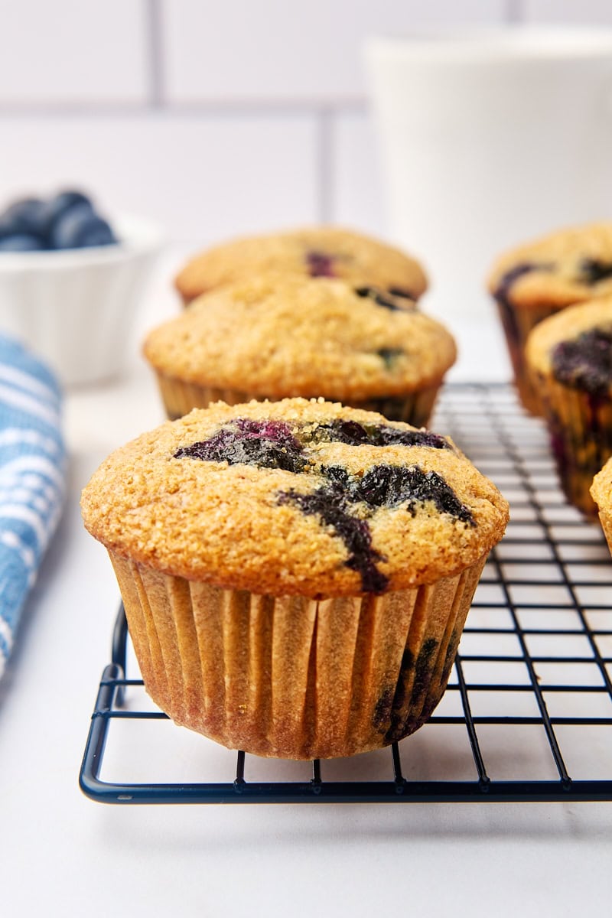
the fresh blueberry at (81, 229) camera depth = 446mm
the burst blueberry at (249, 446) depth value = 271mm
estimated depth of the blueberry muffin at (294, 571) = 246mm
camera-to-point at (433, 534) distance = 254mm
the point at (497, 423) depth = 416mm
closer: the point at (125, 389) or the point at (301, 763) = the point at (301, 763)
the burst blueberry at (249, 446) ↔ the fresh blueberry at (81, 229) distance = 194mm
